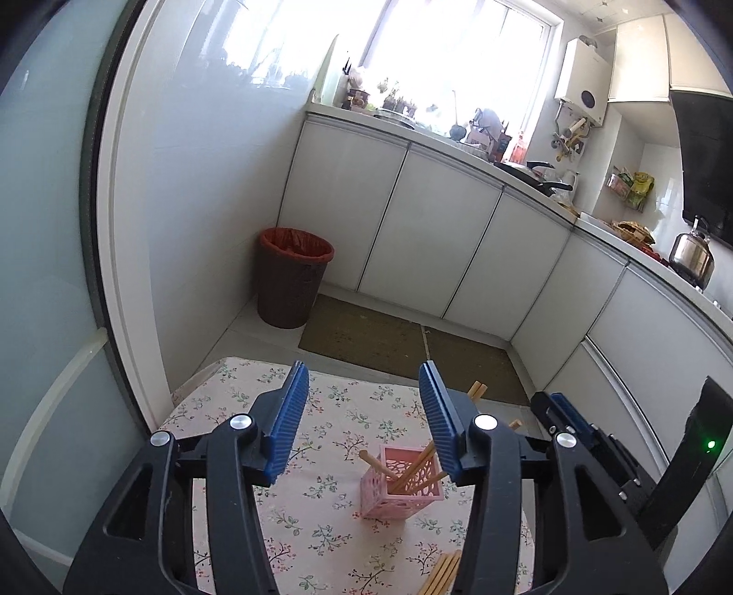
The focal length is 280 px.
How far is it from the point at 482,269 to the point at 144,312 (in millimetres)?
1158

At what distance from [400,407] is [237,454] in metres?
0.467

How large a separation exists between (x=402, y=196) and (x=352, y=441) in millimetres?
869

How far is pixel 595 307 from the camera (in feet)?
2.575

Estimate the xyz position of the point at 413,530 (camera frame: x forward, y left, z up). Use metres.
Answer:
(0.297, -0.067, -0.329)

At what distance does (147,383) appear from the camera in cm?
28.2

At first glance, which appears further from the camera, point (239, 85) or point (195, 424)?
point (239, 85)

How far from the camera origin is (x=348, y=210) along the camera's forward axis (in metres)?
1.047

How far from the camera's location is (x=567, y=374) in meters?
0.838

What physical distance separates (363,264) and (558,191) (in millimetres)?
1141

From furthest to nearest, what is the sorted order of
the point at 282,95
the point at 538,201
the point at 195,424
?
1. the point at 538,201
2. the point at 282,95
3. the point at 195,424

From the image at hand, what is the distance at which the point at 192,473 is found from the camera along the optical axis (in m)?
0.062

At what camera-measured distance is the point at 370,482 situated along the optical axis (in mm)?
313

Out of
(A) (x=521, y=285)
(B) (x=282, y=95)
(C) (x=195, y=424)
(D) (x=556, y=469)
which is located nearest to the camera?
(D) (x=556, y=469)

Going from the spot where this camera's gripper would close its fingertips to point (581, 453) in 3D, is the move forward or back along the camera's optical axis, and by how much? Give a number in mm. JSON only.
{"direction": "back", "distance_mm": 73}

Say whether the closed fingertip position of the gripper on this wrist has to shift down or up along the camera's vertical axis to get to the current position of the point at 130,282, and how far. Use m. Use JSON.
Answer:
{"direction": "up", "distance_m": 0.052}

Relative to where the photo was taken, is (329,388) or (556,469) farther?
(329,388)

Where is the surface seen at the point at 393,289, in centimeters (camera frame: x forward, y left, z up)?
(120.9, -11.4, 4.1)

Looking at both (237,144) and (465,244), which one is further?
(465,244)

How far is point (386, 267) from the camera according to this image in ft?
3.786

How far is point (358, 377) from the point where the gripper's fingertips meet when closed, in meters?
0.815

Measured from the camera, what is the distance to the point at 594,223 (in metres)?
1.010

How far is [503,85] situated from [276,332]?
1.868 m

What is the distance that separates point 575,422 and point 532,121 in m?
1.818

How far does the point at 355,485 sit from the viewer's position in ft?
1.136

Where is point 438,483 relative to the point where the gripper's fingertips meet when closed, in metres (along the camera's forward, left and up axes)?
(0.153, -0.088, -0.190)

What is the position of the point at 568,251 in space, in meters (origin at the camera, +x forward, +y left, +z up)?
(1.003, -0.894, 0.214)
